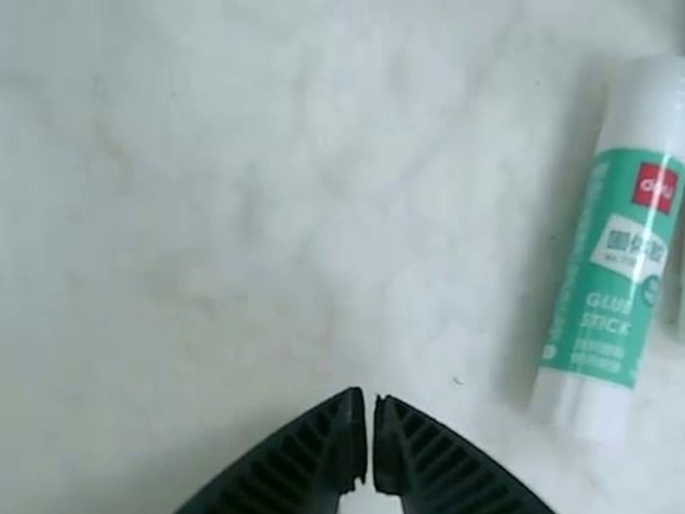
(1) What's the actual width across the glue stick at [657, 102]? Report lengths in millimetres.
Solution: 25 mm or so.
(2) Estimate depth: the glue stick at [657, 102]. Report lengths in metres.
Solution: Roughly 0.173 m from the viewpoint.
